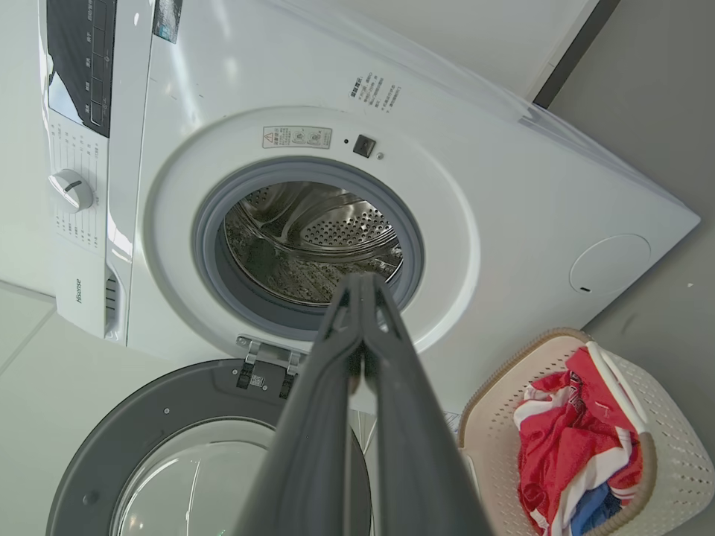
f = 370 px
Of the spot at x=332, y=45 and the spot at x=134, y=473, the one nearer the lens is the spot at x=332, y=45.
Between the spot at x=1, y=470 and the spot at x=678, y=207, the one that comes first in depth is the spot at x=678, y=207.
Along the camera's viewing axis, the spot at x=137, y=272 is 0.542 m out.
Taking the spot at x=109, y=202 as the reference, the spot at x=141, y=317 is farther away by 0.124 m.
